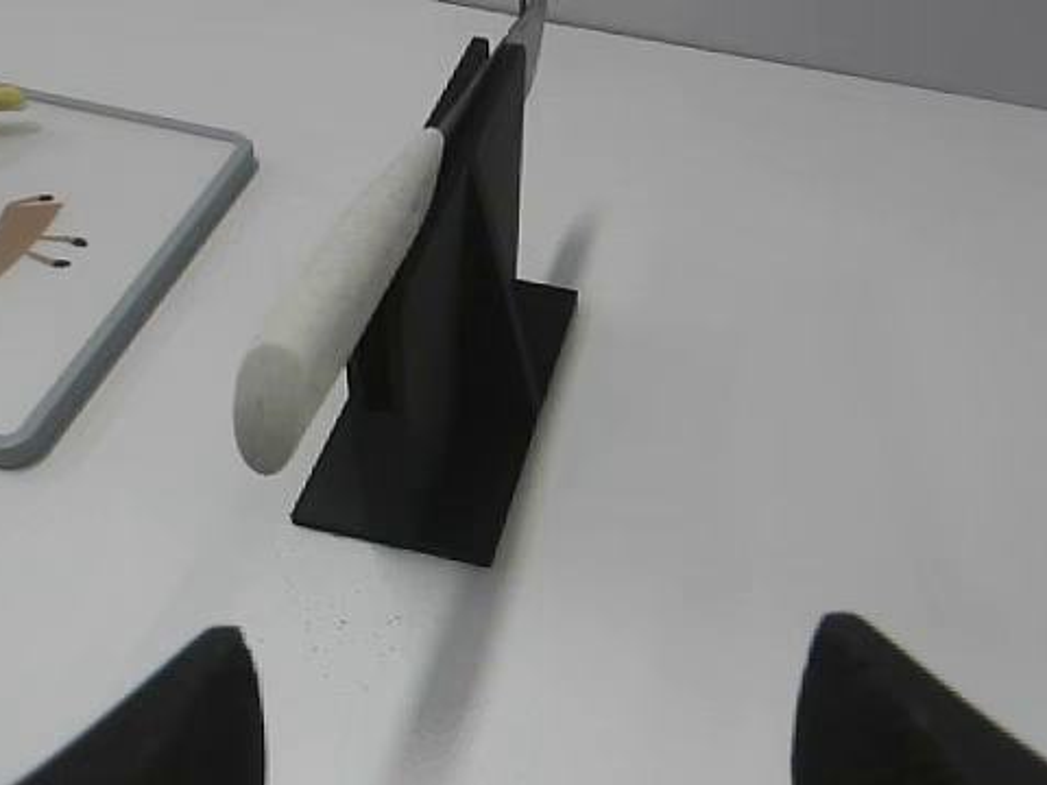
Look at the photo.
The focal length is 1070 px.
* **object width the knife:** 0.8 in
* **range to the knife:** 10.3 in
